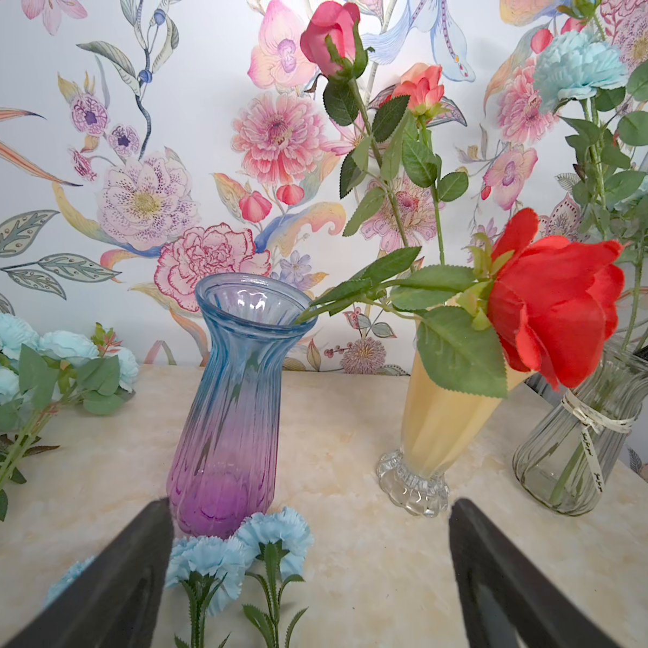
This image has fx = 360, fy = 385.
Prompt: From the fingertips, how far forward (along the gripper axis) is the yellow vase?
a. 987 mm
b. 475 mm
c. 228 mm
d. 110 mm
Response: c. 228 mm

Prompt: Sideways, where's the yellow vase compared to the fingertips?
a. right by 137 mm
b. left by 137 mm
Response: a. right by 137 mm

